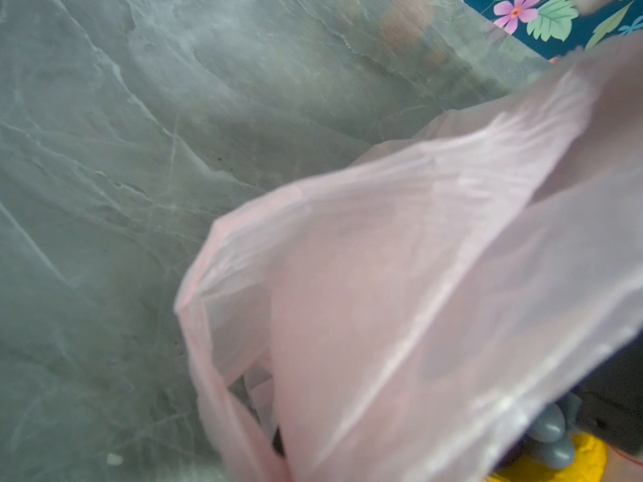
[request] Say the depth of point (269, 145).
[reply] ~16.3cm.
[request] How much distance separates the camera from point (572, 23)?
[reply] ~39.4cm.
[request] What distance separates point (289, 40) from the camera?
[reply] ~19.2cm.
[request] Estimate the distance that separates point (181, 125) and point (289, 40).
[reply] ~10.4cm.
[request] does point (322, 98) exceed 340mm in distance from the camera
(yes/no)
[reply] No.
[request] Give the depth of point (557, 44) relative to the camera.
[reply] ~41.8cm.
